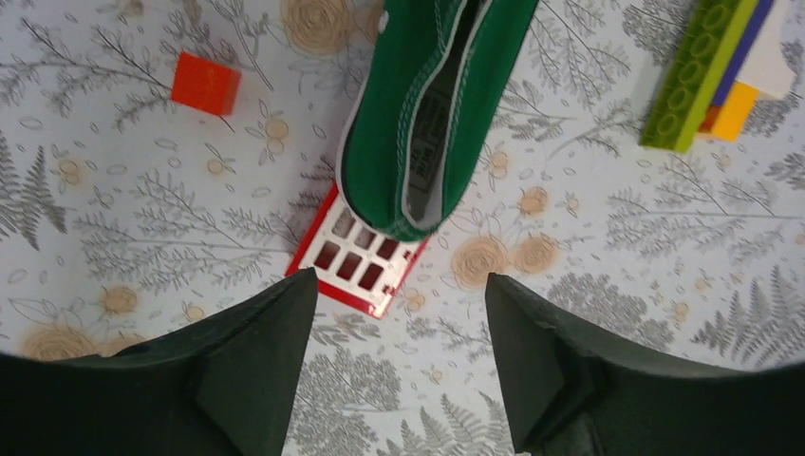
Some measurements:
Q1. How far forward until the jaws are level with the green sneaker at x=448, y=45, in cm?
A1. 7.6 cm

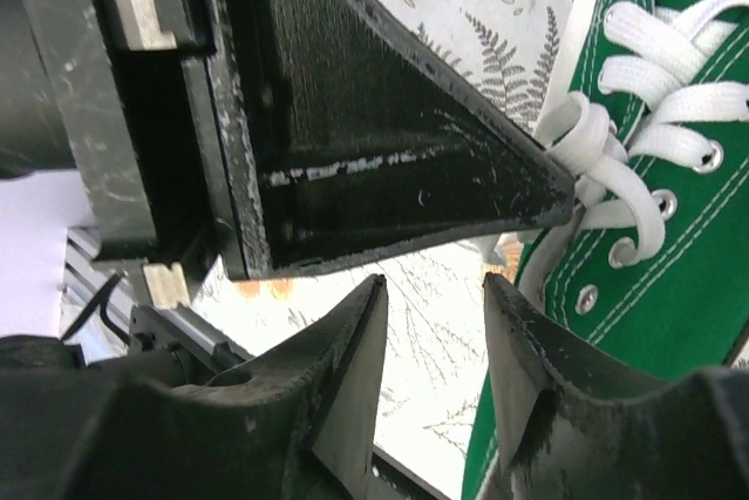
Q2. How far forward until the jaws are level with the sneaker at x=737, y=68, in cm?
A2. 3.7 cm

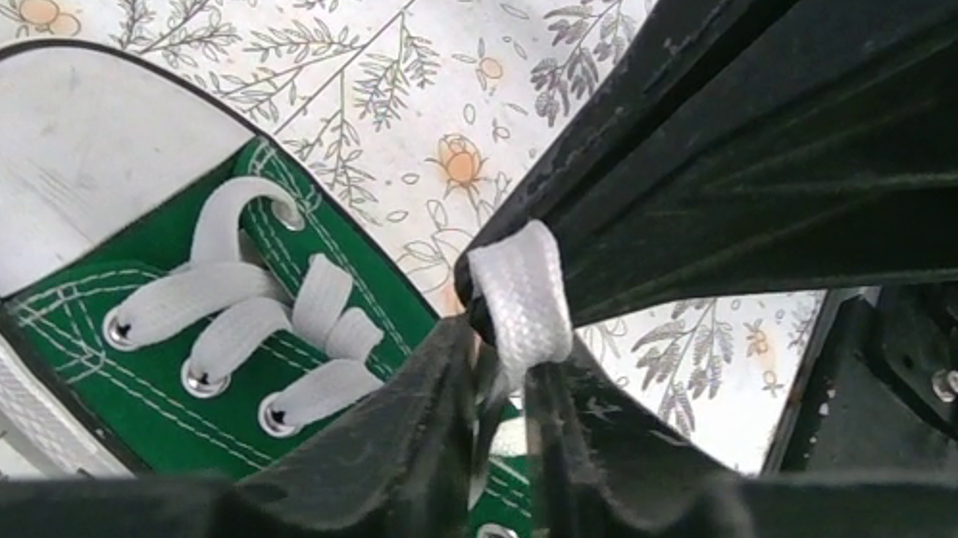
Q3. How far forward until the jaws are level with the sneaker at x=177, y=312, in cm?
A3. 1.3 cm

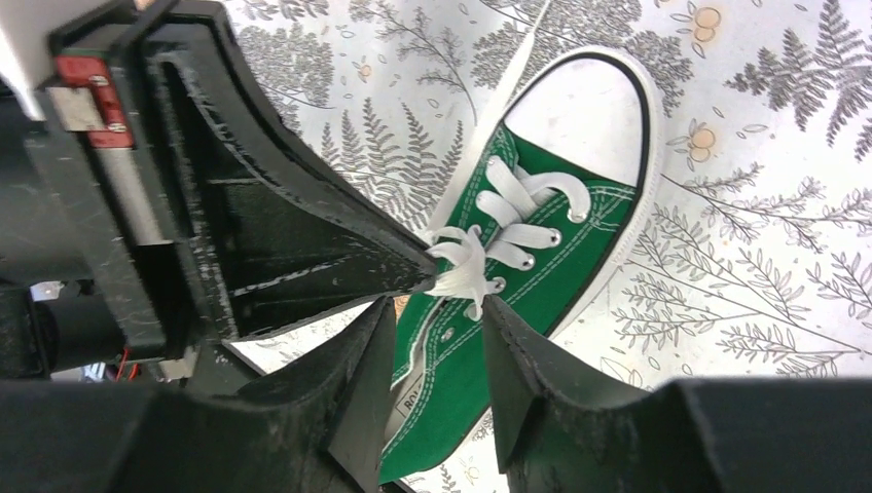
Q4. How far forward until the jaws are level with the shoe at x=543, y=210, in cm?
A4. 6.9 cm

